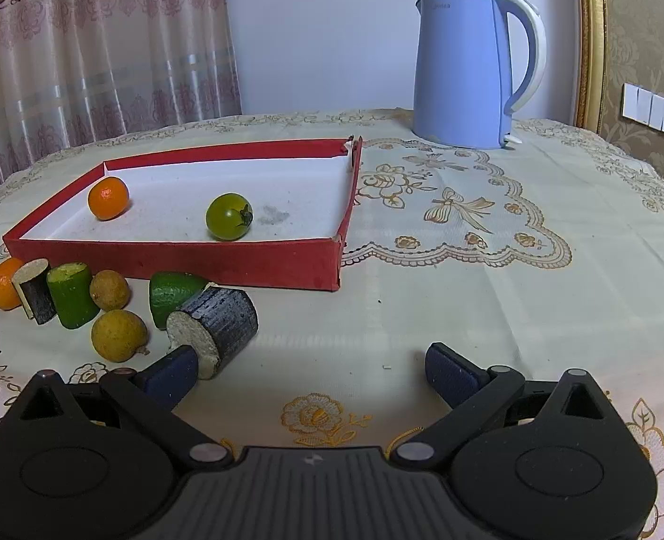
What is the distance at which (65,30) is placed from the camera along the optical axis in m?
0.64

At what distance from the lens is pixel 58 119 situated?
28.70 inches

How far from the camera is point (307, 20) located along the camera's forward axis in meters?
1.00

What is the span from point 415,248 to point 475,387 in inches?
6.18

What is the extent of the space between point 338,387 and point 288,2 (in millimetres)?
1299

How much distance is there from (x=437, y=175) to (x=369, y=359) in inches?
9.63

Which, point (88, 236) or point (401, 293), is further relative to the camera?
point (88, 236)

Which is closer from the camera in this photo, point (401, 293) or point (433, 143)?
point (401, 293)

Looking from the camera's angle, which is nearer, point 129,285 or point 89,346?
point 89,346

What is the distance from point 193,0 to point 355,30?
635 millimetres

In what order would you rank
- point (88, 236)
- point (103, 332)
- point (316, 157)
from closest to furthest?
point (103, 332)
point (88, 236)
point (316, 157)

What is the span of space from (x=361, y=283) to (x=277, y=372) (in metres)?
0.08

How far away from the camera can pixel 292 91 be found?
1.19 meters

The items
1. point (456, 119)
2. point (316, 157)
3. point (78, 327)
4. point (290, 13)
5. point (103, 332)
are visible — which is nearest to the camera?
point (103, 332)

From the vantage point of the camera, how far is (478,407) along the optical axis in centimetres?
7.1

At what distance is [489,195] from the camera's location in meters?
0.31

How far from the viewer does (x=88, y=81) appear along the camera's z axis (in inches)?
31.47

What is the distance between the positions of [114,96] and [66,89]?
0.561ft

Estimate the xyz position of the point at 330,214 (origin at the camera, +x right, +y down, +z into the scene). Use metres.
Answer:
(-0.001, -0.044, 0.280)

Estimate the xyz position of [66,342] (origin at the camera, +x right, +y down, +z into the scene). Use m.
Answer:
(-0.164, 0.046, 0.171)

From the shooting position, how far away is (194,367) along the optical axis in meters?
0.12

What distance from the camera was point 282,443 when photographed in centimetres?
12.7

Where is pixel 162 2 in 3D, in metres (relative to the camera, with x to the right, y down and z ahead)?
(-0.591, -0.961, 0.887)
